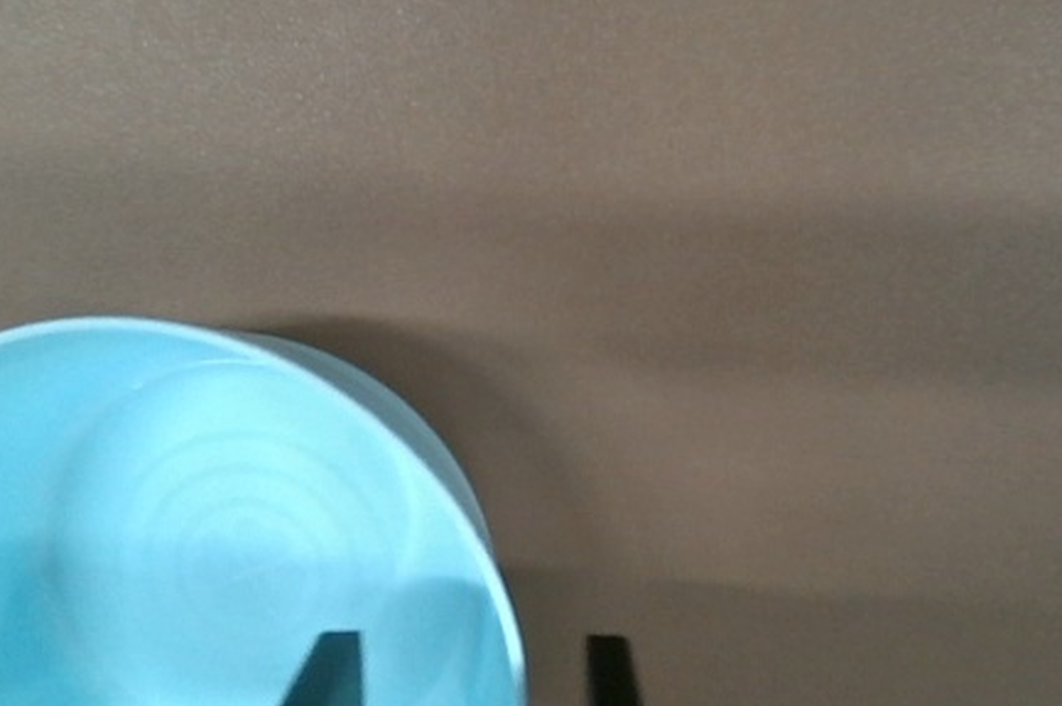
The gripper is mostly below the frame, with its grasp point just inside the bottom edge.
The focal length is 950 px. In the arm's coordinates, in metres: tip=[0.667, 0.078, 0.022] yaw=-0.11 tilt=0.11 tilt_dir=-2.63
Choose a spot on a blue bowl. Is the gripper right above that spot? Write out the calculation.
Blue bowl: at (141, 565)
Spot straight below the gripper: (482, 675)
Error right in the picture ≈ -0.069 m
Error up in the picture ≈ 0.014 m
Picture right, in the arm's axes = (cos(yaw), sin(yaw)) = (cos(-0.11), sin(-0.11)) = (0.994, -0.110)
Picture up, in the arm's axes = (-sin(yaw), cos(yaw)) = (0.110, 0.994)
Move = error right × picture right + error up × picture up = -0.069 × (0.994, -0.110) + 0.014 × (0.110, 0.994) = (-0.067, 0.022) m
Goal = tip + move = (0.667, 0.078) + (-0.067, 0.022) = (0.600, 0.100) m
Distance to move = √((-0.067)² + 0.022²) = 0.071 m
Lined up (within 0.02 m)? 0.071 ≥ 0.02, so no
